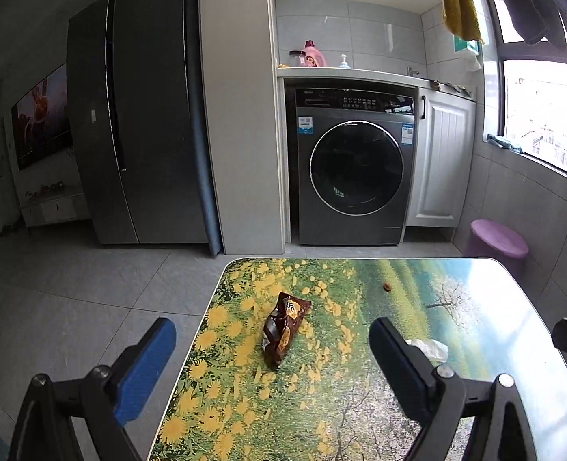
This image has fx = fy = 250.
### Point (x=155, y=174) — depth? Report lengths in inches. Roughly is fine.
46in.

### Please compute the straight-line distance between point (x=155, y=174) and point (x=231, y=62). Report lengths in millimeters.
682mm.

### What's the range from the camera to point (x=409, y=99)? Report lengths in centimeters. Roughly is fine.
100cm.

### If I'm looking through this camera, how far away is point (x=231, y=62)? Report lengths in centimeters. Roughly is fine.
89cm.

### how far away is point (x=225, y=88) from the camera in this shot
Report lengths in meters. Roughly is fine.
0.95m.

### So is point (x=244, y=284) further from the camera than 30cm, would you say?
Yes.

